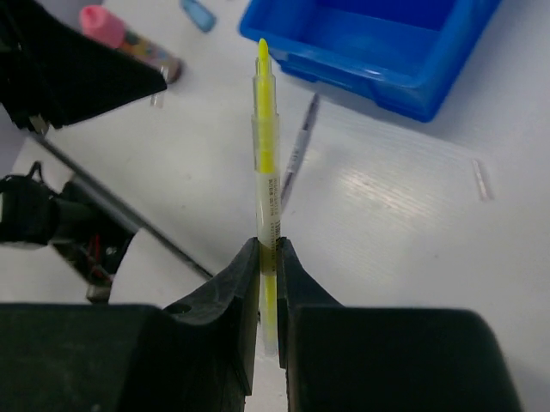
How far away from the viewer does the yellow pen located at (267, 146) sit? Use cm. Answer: 12.0 cm
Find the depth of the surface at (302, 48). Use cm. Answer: 29.3 cm
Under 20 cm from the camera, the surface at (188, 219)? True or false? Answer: false
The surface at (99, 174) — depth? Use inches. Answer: 21.3 in
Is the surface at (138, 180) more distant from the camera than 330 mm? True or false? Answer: true
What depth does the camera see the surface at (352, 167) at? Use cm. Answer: 34.0 cm
